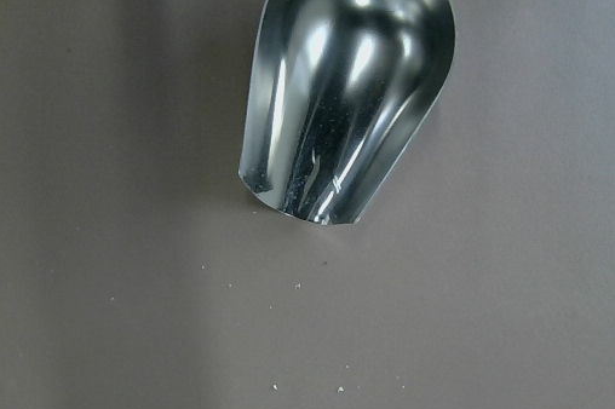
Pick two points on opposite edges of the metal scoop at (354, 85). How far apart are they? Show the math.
Actual span ≈ 9.6 cm
Edge pixels: (251, 73), (439, 96)
Apparent span = sqrt((439 - 251)^2 + (96 - 73)^2) = 189 px
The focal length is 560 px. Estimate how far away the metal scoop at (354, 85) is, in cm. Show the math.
Depth = focal length * actual span / apparent span = 560 * 9.6 / 189 = 28.4 cm
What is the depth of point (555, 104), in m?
0.33
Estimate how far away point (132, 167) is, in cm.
31.1
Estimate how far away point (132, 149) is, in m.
0.31
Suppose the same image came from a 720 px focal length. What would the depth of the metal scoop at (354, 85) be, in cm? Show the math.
Depth = focal length * actual span / apparent span = 720 * 9.6 / 189 = 36.6 cm
